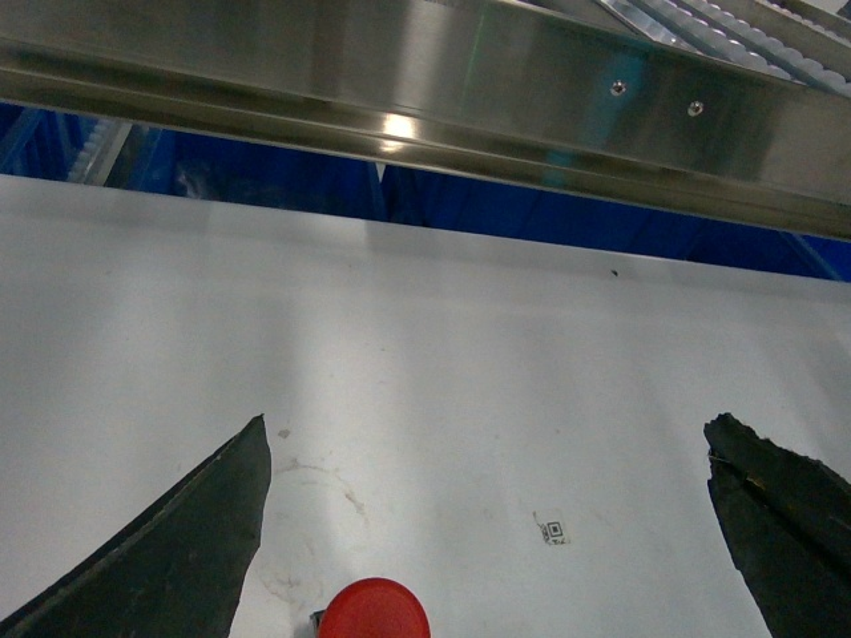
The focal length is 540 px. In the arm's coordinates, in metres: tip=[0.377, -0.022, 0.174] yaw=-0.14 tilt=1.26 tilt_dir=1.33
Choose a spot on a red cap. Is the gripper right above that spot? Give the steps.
Red cap: pixel (374, 608)
Spot straight below the gripper: (369, 604)
Offset right in the picture ~ 0.001 m
Offset up in the picture ~ -0.001 m
Picture right, in the arm's axes = (cos(yaw), sin(yaw)) = (cos(-0.14), sin(-0.14)) = (0.990, -0.140)
Picture up, in the arm's axes = (-sin(yaw), cos(yaw)) = (0.140, 0.990)
Move = offset right * picture right + offset up * picture up = 0.001 * (0.990, -0.140) + (-0.001) * (0.140, 0.990) = (0.001, -0.001) m
New position = tip + move = (0.377, -0.022) + (0.001, -0.001) = (0.378, -0.023) m
Distance to move = sqrt(0.001**2 + (-0.001)**2) = 0.001 m
Lined up (within 0.02 m)? 0.001 < 0.02, so yes
